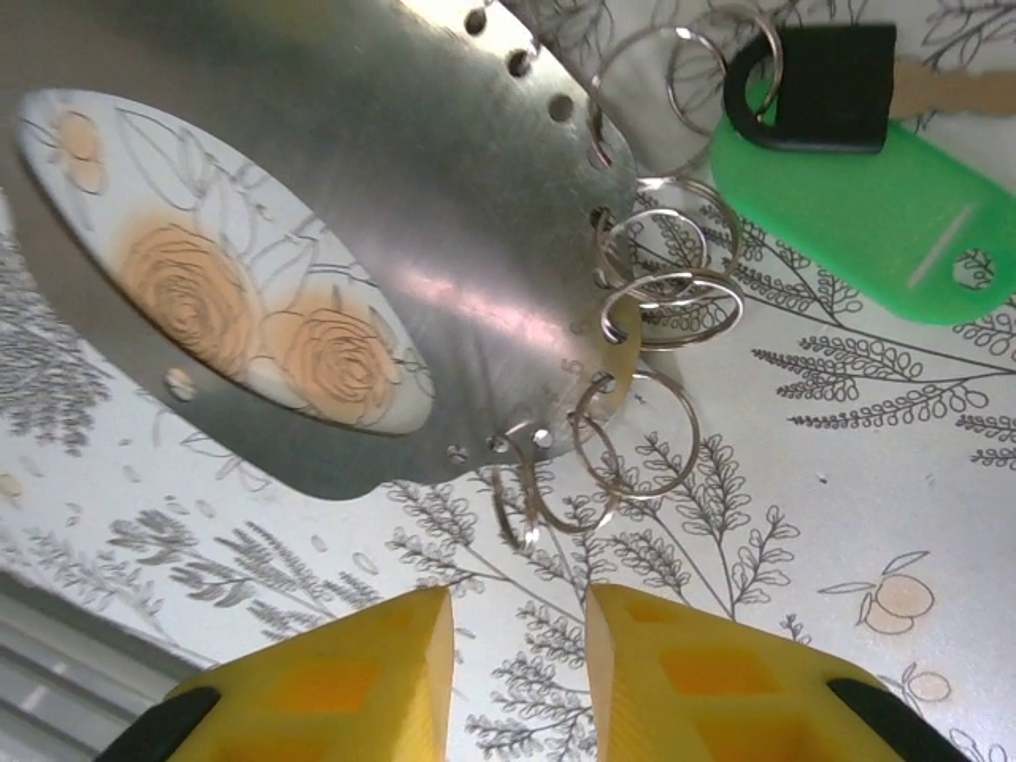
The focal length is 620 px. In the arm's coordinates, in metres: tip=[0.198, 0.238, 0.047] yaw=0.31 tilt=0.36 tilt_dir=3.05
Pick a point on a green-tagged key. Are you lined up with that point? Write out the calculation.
Green-tagged key: at (889, 205)
Going straight down, the gripper lands at: (577, 503)
Gap right in the picture ≈ 0.046 m
Gap up in the picture ≈ 0.060 m
Picture right, in the arm's axes = (cos(yaw), sin(yaw)) = (cos(0.31), sin(0.31)) = (0.952, 0.305)
Picture up, in the arm's axes = (-sin(yaw), cos(yaw)) = (-0.305, 0.952)
Move = gap right × picture right + gap up × picture up = 0.046 × (0.952, 0.305) + 0.060 × (-0.305, 0.952) = (0.025, 0.071) m
New position = tip + move = (0.198, 0.238) + (0.025, 0.071) = (0.223, 0.309) m
Length of the move = √(0.025² + 0.071²) = 0.075 m
Lined up (within 0.02 m)? 0.075 ≥ 0.02, so no
